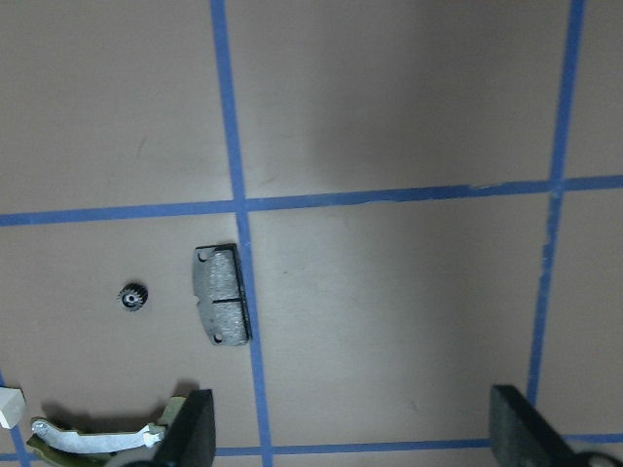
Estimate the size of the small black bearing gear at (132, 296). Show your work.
True size: about 2.6 cm
Edges: (123, 306), (143, 286)
Size in pixels = sqrt((143 - 123)^2 + (306 - 286)^2) = 28 px
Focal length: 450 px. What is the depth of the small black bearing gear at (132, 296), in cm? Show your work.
Distance = focal length * true size / size in pixels = 450 * 2.6 / 28 = 41.8 cm
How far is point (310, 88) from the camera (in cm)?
36.3
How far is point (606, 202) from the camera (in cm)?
38.5
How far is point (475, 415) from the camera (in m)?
0.442
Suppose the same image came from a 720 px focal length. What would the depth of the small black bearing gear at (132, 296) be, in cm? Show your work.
Distance = focal length * true size / size in pixels = 720 * 2.6 / 28 = 66.9 cm
